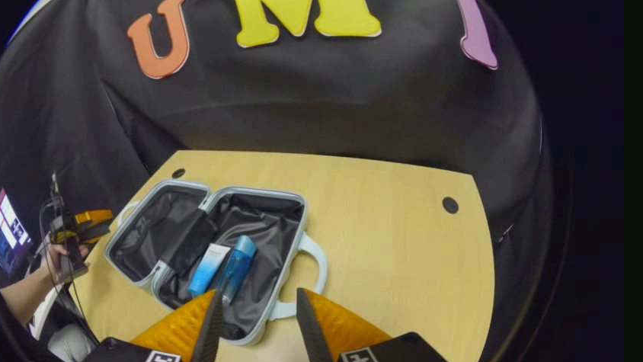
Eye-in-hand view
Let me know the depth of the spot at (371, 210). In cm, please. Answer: Maybe 57.2 centimeters.
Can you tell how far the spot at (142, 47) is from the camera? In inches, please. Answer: Its depth is about 19.7 inches.
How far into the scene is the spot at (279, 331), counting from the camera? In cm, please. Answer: Roughly 35.6 centimeters from the viewpoint.
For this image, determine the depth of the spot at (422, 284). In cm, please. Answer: The spot at (422, 284) sits about 41.4 centimeters away.
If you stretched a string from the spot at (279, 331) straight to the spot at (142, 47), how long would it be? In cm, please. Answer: It's about 89.2 centimeters.
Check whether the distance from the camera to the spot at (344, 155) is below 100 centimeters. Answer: Yes.
